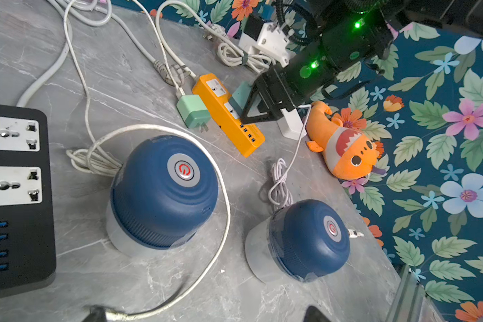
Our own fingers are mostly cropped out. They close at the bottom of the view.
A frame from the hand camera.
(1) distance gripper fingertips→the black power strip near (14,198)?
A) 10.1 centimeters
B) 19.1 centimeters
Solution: B)
